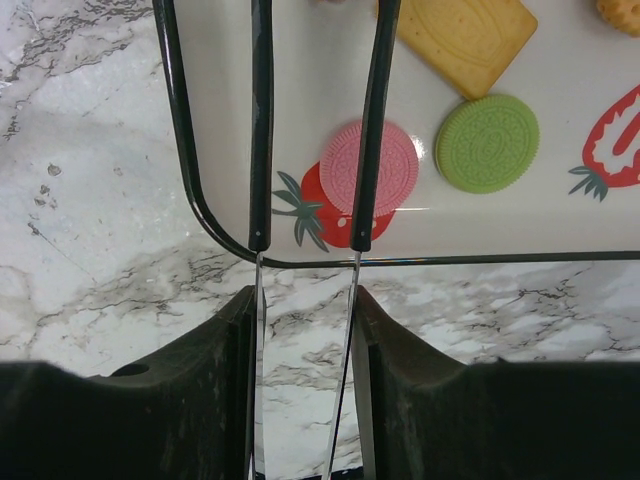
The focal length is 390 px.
Query: Which has the lower depth value, the spot at (556, 303) or the spot at (245, 307)?
1: the spot at (245, 307) 2: the spot at (556, 303)
Result: 1
Query: Straight-line distance, the spot at (245, 307) to the spot at (498, 303)?
1: 17.3 cm 2: 33.1 cm 3: 63.3 cm
Result: 1
Query: In this image, which is closer: the spot at (133, 270) or the spot at (227, 399)?
1: the spot at (227, 399) 2: the spot at (133, 270)
Result: 1
